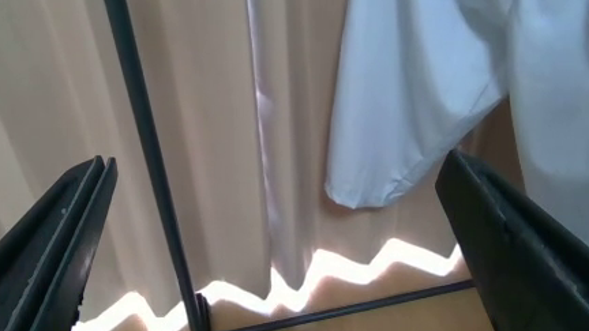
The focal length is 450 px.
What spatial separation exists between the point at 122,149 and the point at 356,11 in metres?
0.414

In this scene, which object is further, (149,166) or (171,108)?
(171,108)

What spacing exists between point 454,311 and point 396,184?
12.61 inches

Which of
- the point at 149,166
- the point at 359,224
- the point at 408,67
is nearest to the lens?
the point at 149,166

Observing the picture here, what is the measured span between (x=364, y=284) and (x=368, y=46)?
54.3 cm

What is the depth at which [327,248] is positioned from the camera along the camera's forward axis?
996 millimetres

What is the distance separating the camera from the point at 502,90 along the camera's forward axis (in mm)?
652

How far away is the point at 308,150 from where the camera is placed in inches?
31.47

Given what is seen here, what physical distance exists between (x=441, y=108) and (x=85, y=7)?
0.520 m

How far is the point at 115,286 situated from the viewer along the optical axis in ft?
2.952

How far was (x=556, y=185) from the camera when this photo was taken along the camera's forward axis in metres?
0.641

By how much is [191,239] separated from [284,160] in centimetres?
27.3

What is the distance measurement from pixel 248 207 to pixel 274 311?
0.881 feet

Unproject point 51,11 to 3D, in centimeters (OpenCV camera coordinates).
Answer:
(-32.8, -20.9, 56.7)

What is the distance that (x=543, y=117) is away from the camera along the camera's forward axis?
62.3 centimetres

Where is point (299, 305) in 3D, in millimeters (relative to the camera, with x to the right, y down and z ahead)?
(8, 304, 949)

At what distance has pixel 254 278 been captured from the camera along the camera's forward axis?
0.930 meters

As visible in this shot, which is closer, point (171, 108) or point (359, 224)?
point (171, 108)

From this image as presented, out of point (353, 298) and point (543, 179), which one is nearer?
point (543, 179)

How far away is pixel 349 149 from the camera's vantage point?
758 millimetres

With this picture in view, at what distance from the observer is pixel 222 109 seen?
28.26 inches

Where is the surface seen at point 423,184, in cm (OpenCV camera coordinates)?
(25.0, 3.9, 90.7)

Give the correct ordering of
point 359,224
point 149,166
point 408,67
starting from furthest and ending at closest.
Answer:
point 359,224 → point 408,67 → point 149,166
